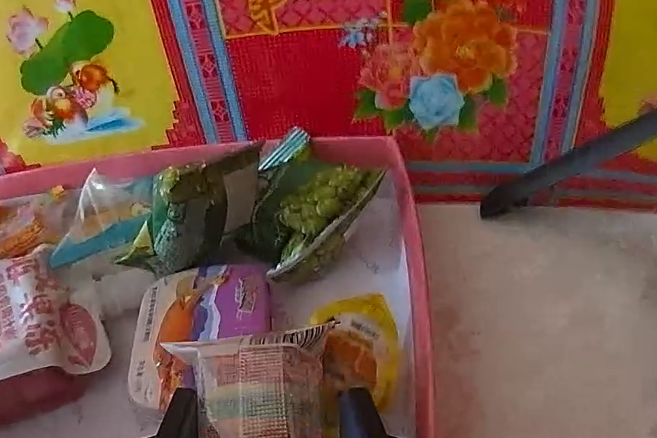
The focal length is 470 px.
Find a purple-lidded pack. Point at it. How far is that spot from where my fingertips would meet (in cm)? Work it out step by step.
Where the fingertips would meet: pixel (280, 407), depth ≈ 12.9 cm
Purple-lidded pack: pixel (203, 303), depth ≈ 16.1 cm
Ahead = object depth − fingertip depth = 16.1 − 12.9 = 3.2 cm
Right of the fingertips ≈ -2.6 cm
Down from the fingertips ≈ -2.8 cm
Total distance = √(ahead² + right² + down²) = √(3.2² + (-2.6)² + (-2.8)²) = 5.0 cm
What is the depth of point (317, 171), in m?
0.175
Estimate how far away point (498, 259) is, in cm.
17.9
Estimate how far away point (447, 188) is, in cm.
20.5
